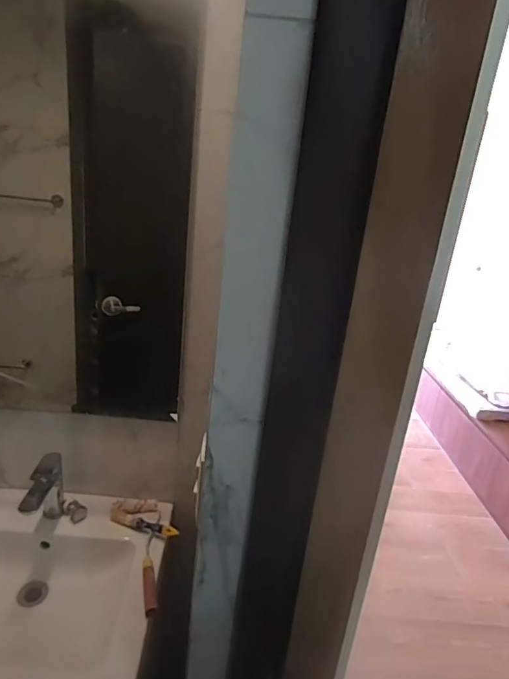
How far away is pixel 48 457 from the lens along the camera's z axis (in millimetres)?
1027

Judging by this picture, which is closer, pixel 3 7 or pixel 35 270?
pixel 3 7

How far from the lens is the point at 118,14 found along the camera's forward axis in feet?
5.491

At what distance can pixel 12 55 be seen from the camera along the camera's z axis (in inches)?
71.44

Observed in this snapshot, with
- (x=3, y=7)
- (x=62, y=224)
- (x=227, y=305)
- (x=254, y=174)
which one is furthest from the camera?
(x=62, y=224)

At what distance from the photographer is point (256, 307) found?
369 millimetres

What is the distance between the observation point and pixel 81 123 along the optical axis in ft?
6.594

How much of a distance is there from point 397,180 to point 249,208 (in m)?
0.111

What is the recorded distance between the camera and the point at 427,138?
300 millimetres

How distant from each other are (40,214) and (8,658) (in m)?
1.906

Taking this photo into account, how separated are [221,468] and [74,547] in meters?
0.817

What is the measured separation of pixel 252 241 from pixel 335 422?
16.7cm

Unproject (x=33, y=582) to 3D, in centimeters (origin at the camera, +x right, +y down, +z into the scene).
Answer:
(-51.1, 55.9, 101.2)

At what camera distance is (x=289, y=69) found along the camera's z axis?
0.994 ft

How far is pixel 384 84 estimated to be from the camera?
0.284 m

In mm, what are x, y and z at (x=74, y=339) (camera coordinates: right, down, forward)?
(-1041, -3, 2481)

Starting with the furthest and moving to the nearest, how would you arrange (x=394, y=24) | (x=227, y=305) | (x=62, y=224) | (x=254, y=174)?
(x=62, y=224)
(x=227, y=305)
(x=254, y=174)
(x=394, y=24)

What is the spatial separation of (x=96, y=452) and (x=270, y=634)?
0.826 meters

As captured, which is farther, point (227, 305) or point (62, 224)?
point (62, 224)

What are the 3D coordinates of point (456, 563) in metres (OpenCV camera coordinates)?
(1.070, 1.189, 2.434)

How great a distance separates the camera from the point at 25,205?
214.5 cm

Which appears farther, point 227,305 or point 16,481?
point 16,481

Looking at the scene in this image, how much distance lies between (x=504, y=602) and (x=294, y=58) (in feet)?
8.745
